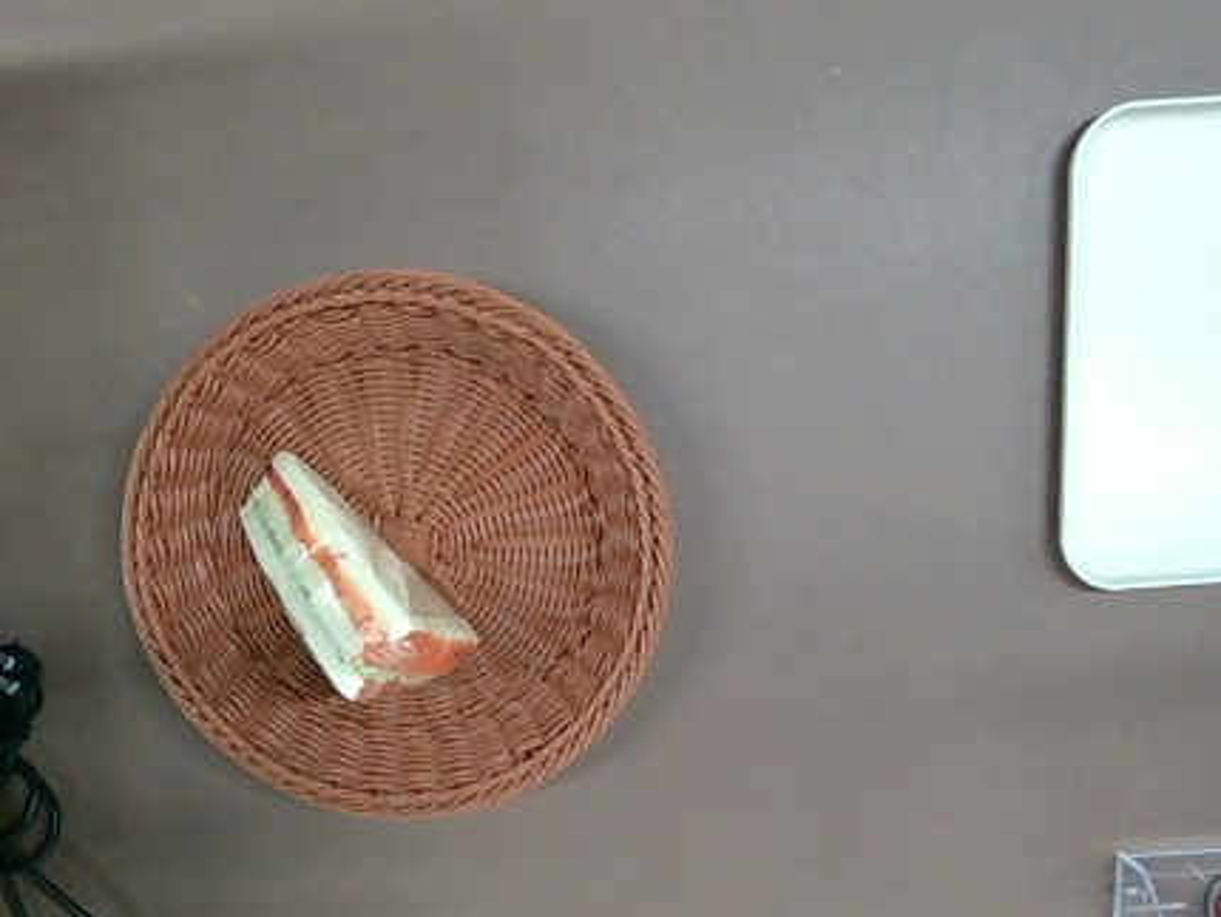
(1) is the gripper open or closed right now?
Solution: Can't tell, no gripper in view
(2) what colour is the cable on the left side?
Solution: Black
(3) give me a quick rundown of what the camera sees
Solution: A round woven basket sits on a plain grey-brown surface with a wedge-shaped sandwich inside it. Part of a white tray shows at the right edge, with the corner of a clear container below it. A black cable and plug are at the lower left.
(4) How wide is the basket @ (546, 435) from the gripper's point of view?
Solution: About 29.1 cm.
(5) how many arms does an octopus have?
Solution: An octopus has eight arms.
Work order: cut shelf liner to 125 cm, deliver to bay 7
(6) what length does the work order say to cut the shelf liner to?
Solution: The shelf liner should be cut to 125 cm.
